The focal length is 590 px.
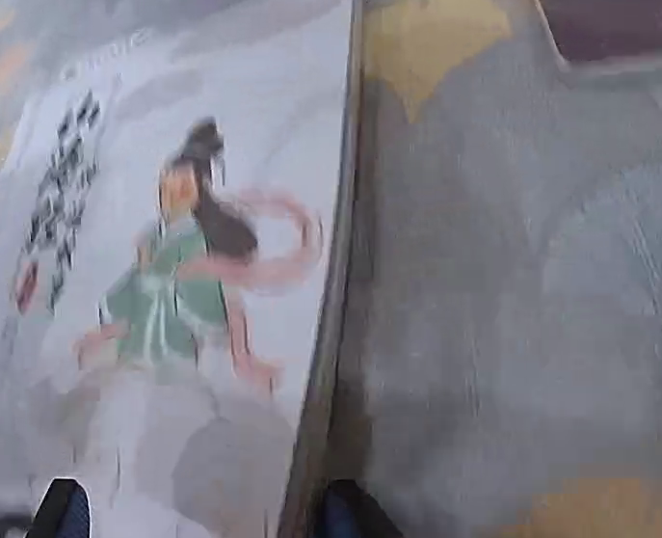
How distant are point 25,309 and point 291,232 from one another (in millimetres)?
106

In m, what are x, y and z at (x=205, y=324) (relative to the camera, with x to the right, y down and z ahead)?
(-0.030, 0.013, 0.141)

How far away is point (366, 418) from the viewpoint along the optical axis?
0.119m

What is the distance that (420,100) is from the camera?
146 mm

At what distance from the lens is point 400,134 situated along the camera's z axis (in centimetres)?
14.4

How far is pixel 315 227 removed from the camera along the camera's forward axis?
5.46 inches

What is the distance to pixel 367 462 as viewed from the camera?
0.376 feet

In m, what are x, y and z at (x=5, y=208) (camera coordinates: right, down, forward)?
(-0.134, -0.028, 0.221)

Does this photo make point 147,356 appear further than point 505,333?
Yes

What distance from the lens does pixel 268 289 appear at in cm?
13.6

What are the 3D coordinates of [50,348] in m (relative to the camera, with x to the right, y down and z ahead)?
(-0.087, 0.024, 0.169)

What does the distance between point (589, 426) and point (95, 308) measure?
0.446ft

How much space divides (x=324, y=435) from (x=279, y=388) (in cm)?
1.4

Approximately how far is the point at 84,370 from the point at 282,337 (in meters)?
0.067

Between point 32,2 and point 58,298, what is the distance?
0.278 meters

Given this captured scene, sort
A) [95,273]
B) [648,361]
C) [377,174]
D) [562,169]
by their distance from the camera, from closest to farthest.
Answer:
[648,361]
[562,169]
[377,174]
[95,273]

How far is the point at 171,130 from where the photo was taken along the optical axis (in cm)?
18.4

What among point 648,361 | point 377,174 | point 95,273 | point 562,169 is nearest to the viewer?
point 648,361

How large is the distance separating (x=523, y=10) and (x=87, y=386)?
0.520 ft

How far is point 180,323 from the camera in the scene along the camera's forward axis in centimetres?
14.5

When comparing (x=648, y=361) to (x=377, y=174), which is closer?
(x=648, y=361)

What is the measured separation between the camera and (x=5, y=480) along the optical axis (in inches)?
6.14

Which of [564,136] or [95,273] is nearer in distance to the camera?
[564,136]
